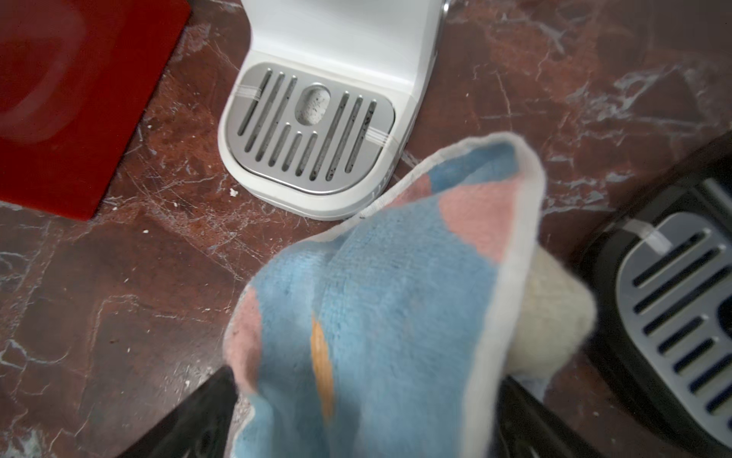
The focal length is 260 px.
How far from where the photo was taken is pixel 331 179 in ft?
0.494

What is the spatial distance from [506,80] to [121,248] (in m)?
0.291

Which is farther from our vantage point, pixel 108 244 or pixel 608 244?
pixel 108 244

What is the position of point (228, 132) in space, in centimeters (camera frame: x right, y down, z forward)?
(-8.0, -5.7, 16.1)

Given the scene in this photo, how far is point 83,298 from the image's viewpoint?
0.171 m

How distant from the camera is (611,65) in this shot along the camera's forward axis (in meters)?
0.180

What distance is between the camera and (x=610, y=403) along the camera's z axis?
0.139 m

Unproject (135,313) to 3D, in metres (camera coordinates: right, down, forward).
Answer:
(-0.144, 0.050, 0.166)

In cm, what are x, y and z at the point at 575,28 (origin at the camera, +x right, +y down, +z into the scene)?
(16.0, -13.8, 18.8)

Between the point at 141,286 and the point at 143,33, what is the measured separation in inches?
6.57

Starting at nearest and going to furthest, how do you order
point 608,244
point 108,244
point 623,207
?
point 608,244 < point 623,207 < point 108,244

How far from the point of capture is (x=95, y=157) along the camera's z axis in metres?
0.175

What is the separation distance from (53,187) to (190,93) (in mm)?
103

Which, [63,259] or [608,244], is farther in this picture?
[63,259]

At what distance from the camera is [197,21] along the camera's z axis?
0.212 metres

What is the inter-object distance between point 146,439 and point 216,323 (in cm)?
10.9

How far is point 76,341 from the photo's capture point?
6.50 inches

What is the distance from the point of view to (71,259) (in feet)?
0.581

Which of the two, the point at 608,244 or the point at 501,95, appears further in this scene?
the point at 501,95

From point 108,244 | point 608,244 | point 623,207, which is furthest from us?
point 108,244

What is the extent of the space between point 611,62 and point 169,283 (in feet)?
1.097

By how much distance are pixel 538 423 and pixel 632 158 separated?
0.609ft

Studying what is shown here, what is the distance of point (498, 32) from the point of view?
191mm
